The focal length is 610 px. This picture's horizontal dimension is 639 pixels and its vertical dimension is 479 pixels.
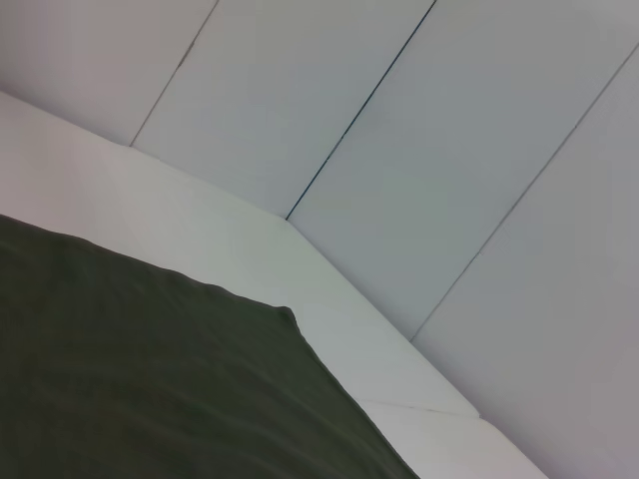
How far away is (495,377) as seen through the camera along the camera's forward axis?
96.3cm

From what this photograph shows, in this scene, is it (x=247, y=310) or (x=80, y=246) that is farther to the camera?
(x=247, y=310)

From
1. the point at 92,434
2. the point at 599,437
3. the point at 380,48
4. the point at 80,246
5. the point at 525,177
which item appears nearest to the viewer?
the point at 92,434

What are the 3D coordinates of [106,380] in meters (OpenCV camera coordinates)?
(-0.136, 0.090, 0.403)

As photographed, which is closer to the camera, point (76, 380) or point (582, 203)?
point (76, 380)

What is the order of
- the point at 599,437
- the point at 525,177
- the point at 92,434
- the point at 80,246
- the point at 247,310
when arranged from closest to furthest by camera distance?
the point at 92,434, the point at 80,246, the point at 247,310, the point at 599,437, the point at 525,177

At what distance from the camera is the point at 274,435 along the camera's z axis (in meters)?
0.467

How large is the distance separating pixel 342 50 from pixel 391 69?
13.2cm

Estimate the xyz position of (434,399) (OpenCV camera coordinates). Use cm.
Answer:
(16.6, 21.3, 83.4)

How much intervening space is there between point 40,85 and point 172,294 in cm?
46.7

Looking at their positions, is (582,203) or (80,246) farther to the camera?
(582,203)

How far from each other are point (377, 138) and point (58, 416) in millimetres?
957

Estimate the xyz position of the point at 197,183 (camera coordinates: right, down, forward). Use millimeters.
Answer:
(-204, -107, 1070)

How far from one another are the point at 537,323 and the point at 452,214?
0.241 meters

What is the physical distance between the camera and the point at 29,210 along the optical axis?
56.9 cm

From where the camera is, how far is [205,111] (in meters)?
1.045

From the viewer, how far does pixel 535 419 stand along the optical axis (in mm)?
912

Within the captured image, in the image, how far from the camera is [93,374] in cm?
40.0

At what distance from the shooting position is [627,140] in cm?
92.9

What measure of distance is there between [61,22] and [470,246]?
0.716 metres

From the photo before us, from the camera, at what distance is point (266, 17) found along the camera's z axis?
1016 mm

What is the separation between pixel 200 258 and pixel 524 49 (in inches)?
27.47

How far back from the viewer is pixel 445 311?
104.1 cm
